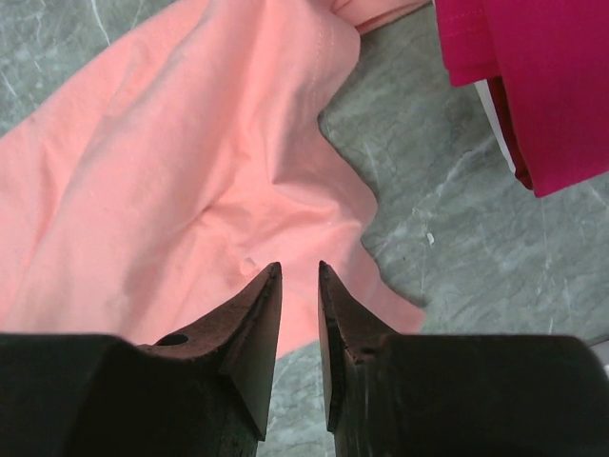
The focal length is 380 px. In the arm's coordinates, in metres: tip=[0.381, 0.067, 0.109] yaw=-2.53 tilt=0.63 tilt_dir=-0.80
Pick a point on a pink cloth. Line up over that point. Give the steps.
Pink cloth: pixel (176, 170)
Going straight down, the gripper lands at: (321, 220)
Error right in the picture ≈ -0.082 m
Error up in the picture ≈ 0.032 m
Picture right, in the arm's axes = (cos(yaw), sin(yaw)) = (cos(-2.53), sin(-2.53)) = (-0.819, -0.574)
Picture up, in the arm's axes = (-sin(yaw), cos(yaw)) = (0.574, -0.819)
Move = error right * picture right + error up * picture up = -0.082 * (-0.819, -0.574) + 0.032 * (0.574, -0.819) = (0.086, 0.021) m
New position = tip + move = (0.381, 0.067) + (0.086, 0.021) = (0.467, 0.088) m
Distance to move = sqrt(0.086^2 + 0.021^2) = 0.089 m
Lined up before moving (within 0.02 m)? 0.089 >= 0.02, so no
